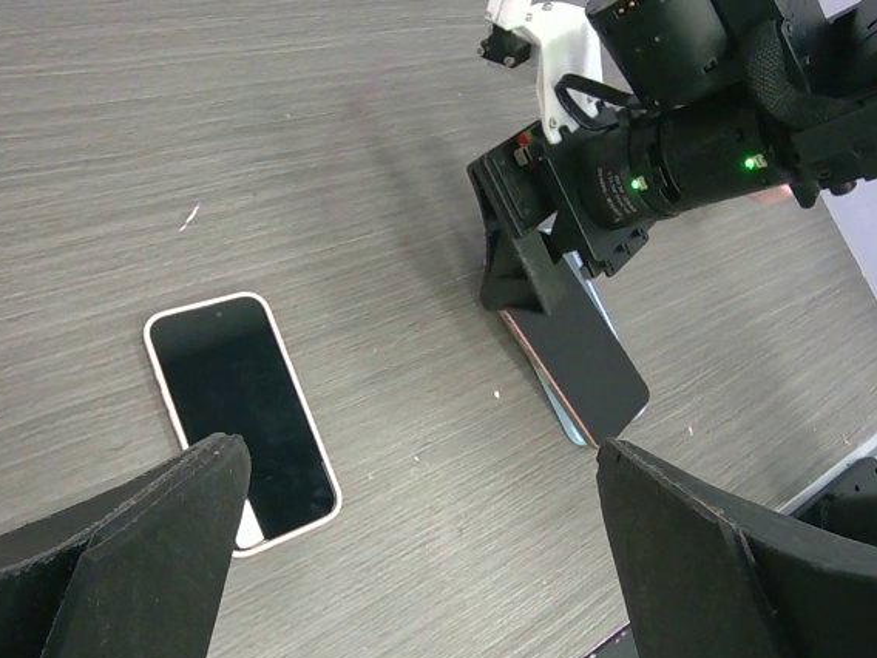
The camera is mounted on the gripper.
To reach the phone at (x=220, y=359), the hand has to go left.
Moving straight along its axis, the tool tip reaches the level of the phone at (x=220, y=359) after 0.157 metres.
